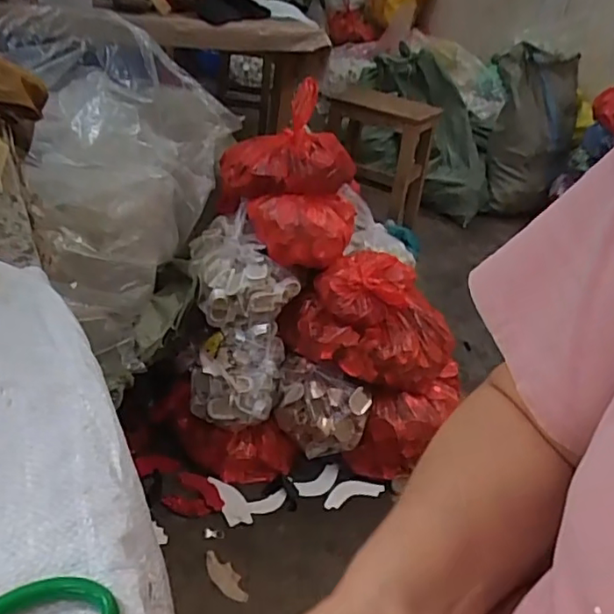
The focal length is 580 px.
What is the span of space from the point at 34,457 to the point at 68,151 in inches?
31.02

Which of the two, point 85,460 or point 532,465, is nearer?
point 532,465

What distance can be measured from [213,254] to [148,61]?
0.371 meters

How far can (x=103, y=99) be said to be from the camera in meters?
0.976

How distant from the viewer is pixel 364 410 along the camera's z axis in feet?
3.784

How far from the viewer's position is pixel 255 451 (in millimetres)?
1170

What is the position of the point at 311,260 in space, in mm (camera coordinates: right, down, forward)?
(10, -93, 1143)

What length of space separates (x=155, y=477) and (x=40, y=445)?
869mm

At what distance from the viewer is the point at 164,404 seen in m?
1.215

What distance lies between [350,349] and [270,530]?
37.7cm

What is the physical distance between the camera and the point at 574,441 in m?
0.278

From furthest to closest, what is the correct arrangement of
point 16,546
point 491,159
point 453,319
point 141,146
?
point 491,159 → point 453,319 → point 141,146 → point 16,546

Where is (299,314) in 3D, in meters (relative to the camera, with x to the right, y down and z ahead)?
(-0.015, 0.015, 1.198)

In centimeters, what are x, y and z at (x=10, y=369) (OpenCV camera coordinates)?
(-18.3, 3.9, 35.7)

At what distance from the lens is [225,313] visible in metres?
1.118

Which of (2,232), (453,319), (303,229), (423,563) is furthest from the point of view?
(453,319)

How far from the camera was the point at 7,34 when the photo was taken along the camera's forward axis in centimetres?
99.6

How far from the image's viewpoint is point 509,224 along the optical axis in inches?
99.35

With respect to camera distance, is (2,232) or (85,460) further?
(2,232)

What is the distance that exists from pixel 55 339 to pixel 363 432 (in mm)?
861

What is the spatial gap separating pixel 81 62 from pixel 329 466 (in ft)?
2.965

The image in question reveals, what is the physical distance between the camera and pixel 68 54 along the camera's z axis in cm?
96.8

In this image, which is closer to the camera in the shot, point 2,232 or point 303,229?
point 2,232
